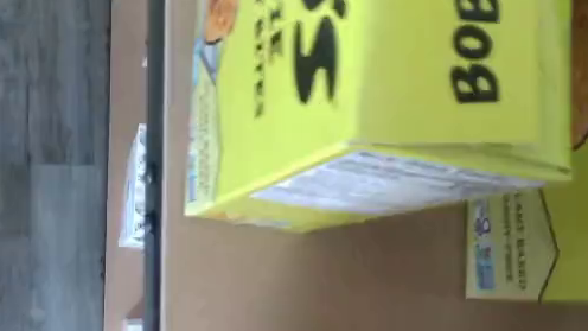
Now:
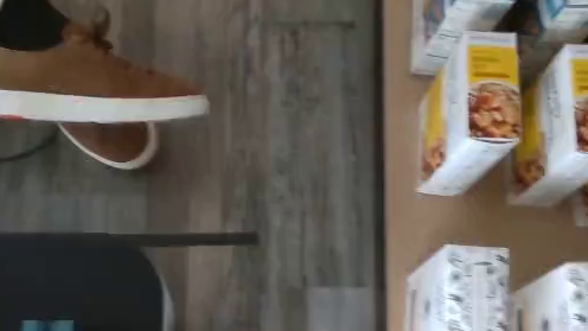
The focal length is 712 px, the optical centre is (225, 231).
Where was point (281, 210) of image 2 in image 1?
[3, 78]
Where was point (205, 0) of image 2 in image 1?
out of view
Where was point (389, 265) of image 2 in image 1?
[110, 142]
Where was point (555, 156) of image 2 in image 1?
hidden
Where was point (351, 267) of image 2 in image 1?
[79, 143]
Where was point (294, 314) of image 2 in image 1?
[16, 192]
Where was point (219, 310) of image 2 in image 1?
out of view
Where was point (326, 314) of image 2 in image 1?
[51, 192]
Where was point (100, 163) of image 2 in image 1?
out of view
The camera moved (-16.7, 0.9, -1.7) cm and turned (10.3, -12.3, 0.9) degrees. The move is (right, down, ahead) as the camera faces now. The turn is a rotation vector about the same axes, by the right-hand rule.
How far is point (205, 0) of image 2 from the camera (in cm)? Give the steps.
Match in image 1: out of view, so can't triangulate
Estimated depth ≈ 114.7 cm
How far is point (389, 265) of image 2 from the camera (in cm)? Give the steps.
Match in image 1: (110, 142)
Lens distortion: small
With the camera's turn undone = (110, 142) rotated by (-10.3, 12.3, -0.9) degrees = (264, 272)
Disparity in x = 264 - 389 = -125 px
Pixels from centre = 264 - 225 = 39 px
Depth = (focal length * move right - pixels from centre * move ahead) / disparity = (712 * (-16.7) - 39 * (-1.7)) / (-125) = (-11890.4 - (-66.3)) / (-125) = -11824.1 / (-125) = 94.6 cm
